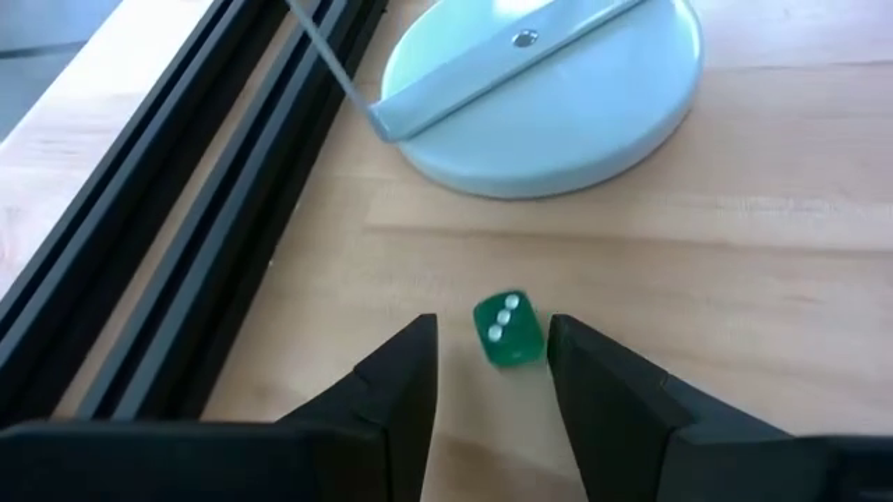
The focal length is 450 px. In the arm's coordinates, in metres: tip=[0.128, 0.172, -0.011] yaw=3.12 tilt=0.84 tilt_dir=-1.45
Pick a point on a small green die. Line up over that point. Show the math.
Small green die: pixel (508, 331)
Spot straight below the gripper: (492, 336)
Offset right in the picture ≈ 0.004 m
Offset up in the picture ≈ 0.001 m
Picture right, in the arm's axes = (cos(yaw), sin(yaw)) = (cos(3.12), sin(3.12)) = (-1.000, 0.022)
Picture up, in the arm's axes = (-sin(yaw), cos(yaw)) = (-0.022, -1.000)
Move = offset right * picture right + offset up * picture up = 0.004 * (-1.000, 0.022) + 0.001 * (-0.022, -1.000) = (-0.004, -0.001) m
New position = tip + move = (0.128, 0.172) + (-0.004, -0.001) = (0.124, 0.171) m
Length of the move = sqrt((-0.004)^2 + (-0.001)^2) = 0.004 m
Lined up before moving (within 0.02 m)? 0.004 < 0.02, so yes
